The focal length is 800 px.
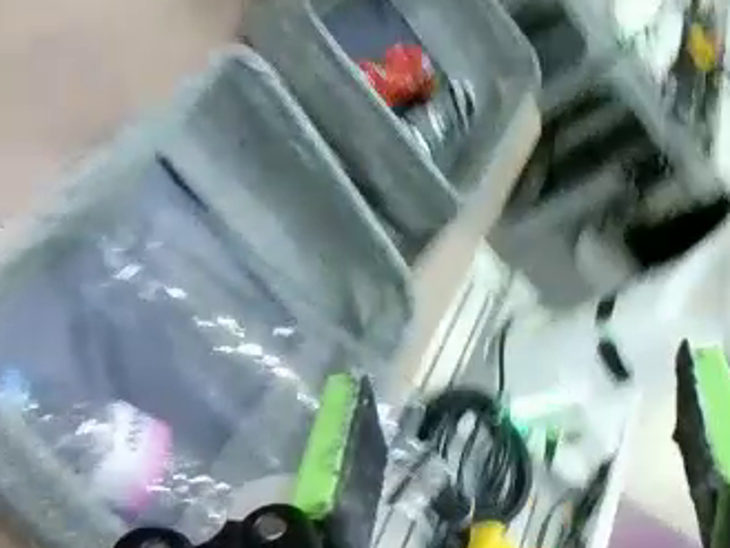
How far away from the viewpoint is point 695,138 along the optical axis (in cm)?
168.9

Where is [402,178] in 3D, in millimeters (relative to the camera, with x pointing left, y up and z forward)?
(-30, 76, 640)

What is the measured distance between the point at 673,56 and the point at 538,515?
133.5cm

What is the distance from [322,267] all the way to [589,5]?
137.7 centimetres

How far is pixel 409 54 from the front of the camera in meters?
0.72

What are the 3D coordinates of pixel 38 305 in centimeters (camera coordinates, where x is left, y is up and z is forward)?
(18.8, -2.1, 44.0)

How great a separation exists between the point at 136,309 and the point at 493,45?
0.51 metres

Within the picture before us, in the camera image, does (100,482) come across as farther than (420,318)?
No

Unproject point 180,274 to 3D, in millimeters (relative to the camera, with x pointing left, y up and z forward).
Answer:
(121, -1, 518)

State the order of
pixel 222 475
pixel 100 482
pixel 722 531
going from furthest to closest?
pixel 222 475
pixel 100 482
pixel 722 531

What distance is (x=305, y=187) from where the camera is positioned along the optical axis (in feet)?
1.81

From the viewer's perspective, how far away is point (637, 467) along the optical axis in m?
1.01

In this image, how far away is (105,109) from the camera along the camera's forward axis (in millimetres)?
525

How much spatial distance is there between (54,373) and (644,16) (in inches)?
68.18

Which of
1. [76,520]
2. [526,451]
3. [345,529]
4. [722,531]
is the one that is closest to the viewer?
[722,531]

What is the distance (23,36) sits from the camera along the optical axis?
49.3cm

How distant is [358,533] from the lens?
128 millimetres

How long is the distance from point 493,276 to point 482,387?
16.0 centimetres

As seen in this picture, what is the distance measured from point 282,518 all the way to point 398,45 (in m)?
0.66

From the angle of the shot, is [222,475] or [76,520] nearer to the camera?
[76,520]

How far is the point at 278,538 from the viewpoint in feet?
0.36

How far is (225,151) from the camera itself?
55.5 centimetres

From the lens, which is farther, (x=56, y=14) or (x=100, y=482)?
(x=56, y=14)
